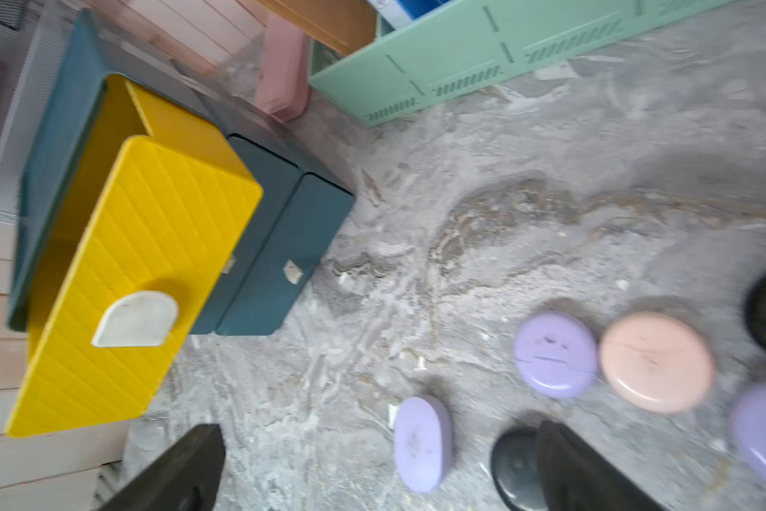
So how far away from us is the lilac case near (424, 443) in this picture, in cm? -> I'd estimate 24.5 cm.
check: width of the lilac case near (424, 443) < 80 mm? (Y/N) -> Y
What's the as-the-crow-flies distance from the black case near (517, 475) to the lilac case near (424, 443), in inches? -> approx 2.5 in
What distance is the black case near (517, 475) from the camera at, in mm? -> The camera is 211 mm from the black case near (517, 475).
